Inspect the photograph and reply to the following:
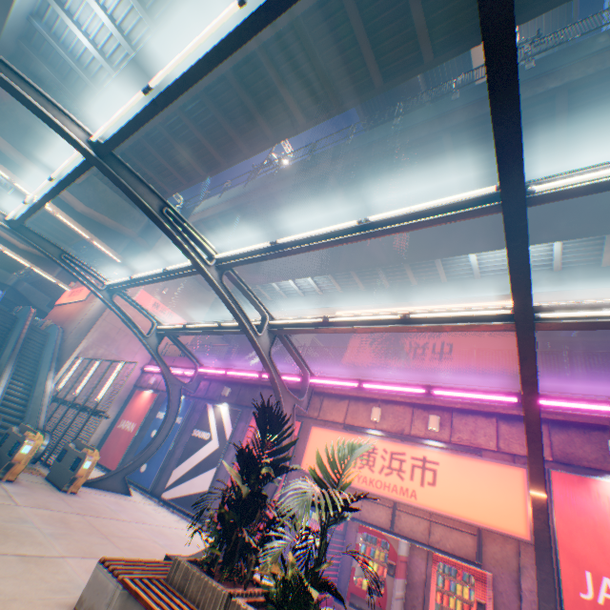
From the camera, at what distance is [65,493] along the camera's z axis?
32.1 ft

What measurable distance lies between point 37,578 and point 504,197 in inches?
351

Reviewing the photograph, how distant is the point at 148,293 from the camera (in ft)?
71.3

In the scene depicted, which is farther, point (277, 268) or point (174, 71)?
point (277, 268)

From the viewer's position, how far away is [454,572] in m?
6.92

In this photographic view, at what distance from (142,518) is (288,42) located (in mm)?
17378

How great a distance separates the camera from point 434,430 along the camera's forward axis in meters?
9.62

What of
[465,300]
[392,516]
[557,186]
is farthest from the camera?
[465,300]

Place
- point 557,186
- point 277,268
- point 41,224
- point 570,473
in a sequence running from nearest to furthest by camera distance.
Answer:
point 557,186 → point 570,473 → point 277,268 → point 41,224

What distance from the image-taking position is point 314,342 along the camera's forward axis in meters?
51.4

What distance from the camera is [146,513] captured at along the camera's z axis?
11.0 m

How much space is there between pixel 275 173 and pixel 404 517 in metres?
17.7

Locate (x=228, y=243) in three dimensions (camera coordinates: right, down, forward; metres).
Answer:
(-5.65, -4.53, 22.45)

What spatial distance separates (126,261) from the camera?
22766 millimetres

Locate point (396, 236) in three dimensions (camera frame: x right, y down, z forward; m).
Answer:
(4.53, -3.35, 15.01)

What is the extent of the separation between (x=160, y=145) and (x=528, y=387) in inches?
768

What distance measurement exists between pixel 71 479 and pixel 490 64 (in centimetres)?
1448

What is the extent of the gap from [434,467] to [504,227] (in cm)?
731

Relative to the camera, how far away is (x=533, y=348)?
564 centimetres

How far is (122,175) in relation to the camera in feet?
22.3

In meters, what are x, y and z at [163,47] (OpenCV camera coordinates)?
(-5.12, -9.32, 11.02)

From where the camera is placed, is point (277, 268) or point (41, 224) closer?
point (277, 268)

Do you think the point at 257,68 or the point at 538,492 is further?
the point at 257,68
